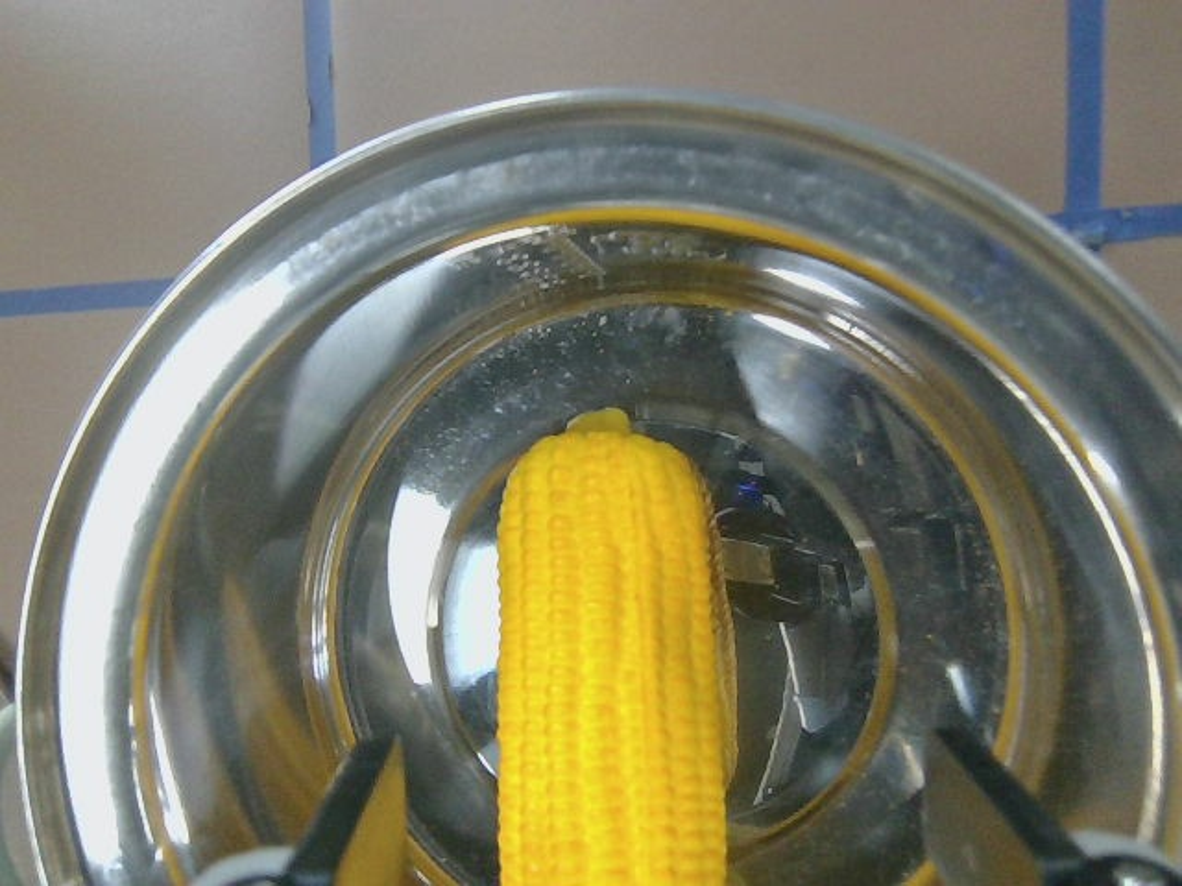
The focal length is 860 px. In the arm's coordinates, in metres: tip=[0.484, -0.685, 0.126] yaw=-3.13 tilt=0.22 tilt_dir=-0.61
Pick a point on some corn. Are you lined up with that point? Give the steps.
Corn: pixel (617, 645)
Spot straight below the gripper: (667, 730)
Error right in the image ~ -0.011 m
Error up in the image ~ 0.017 m
Image right, in the arm's axes = (cos(yaw), sin(yaw)) = (cos(-3.13), sin(-3.13)) = (-1.000, -0.012)
Image up, in the arm's axes = (-sin(yaw), cos(yaw)) = (0.012, -1.000)
Move = error right * image right + error up * image up = -0.011 * (-1.000, -0.012) + 0.017 * (0.012, -1.000) = (0.011, -0.017) m
Target = tip + move = (0.484, -0.685) + (0.011, -0.017) = (0.495, -0.702) m
Length of the move = sqrt(0.011**2 + (-0.017)**2) = 0.02025 m
Lined up (within 0.02 m)? 0.02025 >= 0.02, so no
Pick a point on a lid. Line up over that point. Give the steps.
Lid: pixel (916, 395)
Spot straight below the gripper: (667, 730)
Error right in the image ~ 0.056 m
Error up in the image ~ 0.069 m
Image right, in the arm's axes = (cos(yaw), sin(yaw)) = (cos(-3.13), sin(-3.13)) = (-1.000, -0.012)
Image up, in the arm's axes = (-sin(yaw), cos(yaw)) = (0.012, -1.000)
Move = error right * image right + error up * image up = 0.056 * (-1.000, -0.012) + 0.069 * (0.012, -1.000) = (-0.055, -0.070) m
Target = tip + move = (0.484, -0.685) + (-0.055, -0.070) = (0.429, -0.755) m
Length of the move = sqrt((-0.055)**2 + (-0.070)**2) = 0.089 m
Lined up to begin with (within 0.02 m)? 0.089 >= 0.02, so no
